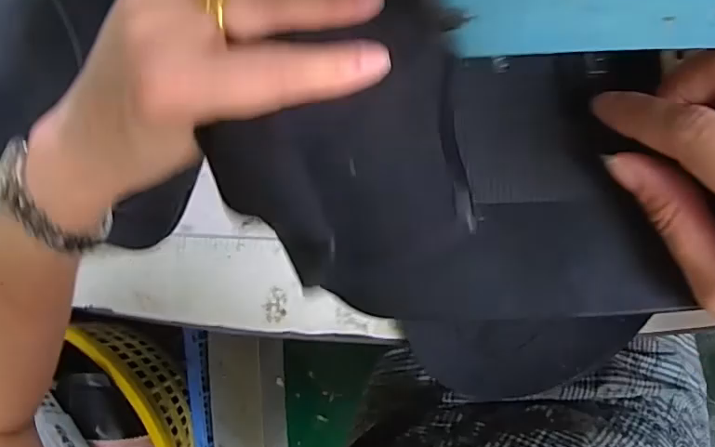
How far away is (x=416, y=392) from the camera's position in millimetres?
489

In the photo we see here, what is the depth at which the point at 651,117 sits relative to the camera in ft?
0.51

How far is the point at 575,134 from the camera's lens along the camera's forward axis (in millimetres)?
193

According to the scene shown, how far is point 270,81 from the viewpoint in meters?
0.19

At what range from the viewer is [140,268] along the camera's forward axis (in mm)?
462

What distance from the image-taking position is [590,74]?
193mm

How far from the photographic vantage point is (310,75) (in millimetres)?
193

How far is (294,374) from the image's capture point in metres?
1.25
